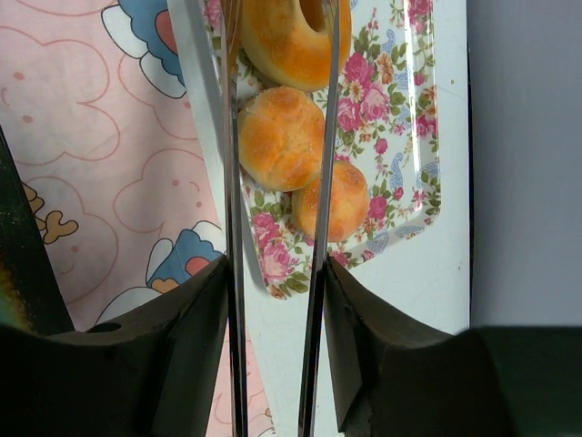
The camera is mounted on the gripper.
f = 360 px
What's the sideways correction so the jaws line up with the floral tray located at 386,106? Use a full sentence.
Answer: The arm's lateral step to align the jaws with the floral tray is 0.091 m to the right.
Quick sanity check: is the doughnut located at 284,35 closer than 0.2 m to the end effector tips?
Answer: Yes
Measured only along the gripper's pointing direction, how far away from the fingertips is the floral tray? Use a full sentence.
Answer: For the fingertips to be even with the floral tray, the arm must advance 0.202 m.
